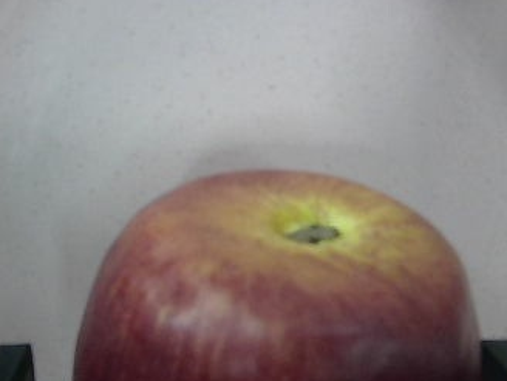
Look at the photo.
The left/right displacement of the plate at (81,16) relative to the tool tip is 3.8 cm to the left.
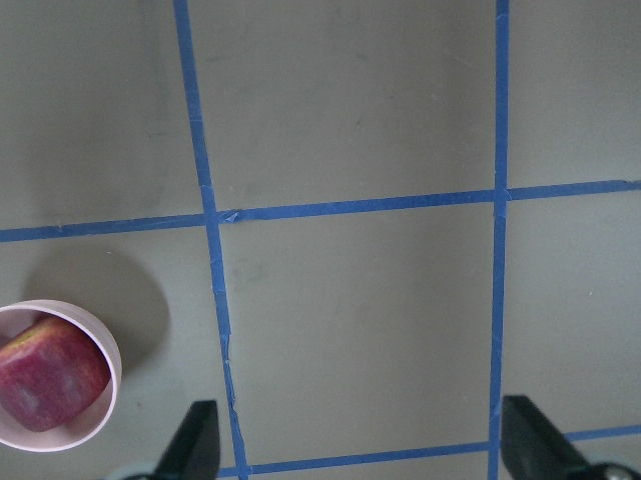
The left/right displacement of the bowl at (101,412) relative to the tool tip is 18.0 cm to the left.
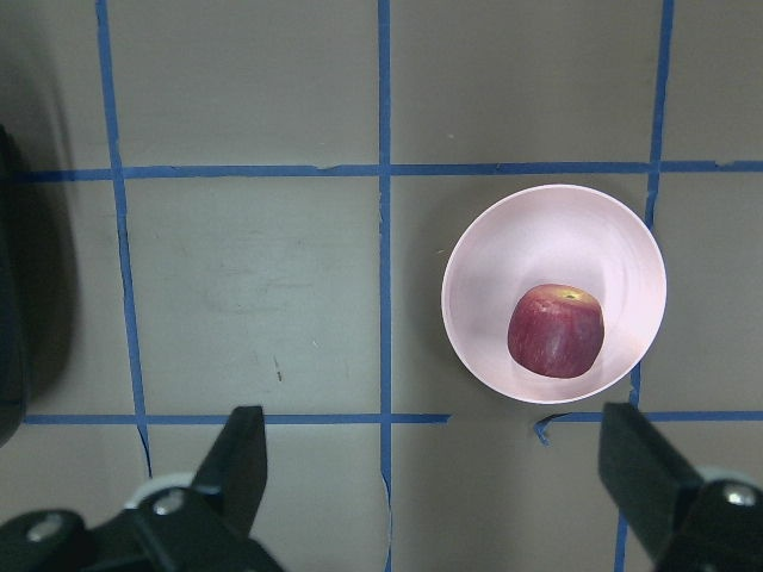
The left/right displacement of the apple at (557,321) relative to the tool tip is 11.4 cm to the right.
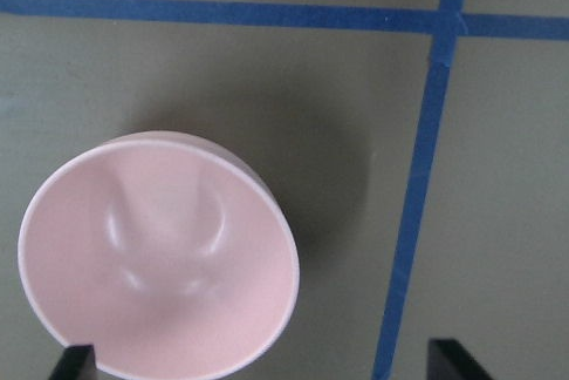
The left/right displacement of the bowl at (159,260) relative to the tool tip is 4.4 cm to the left.
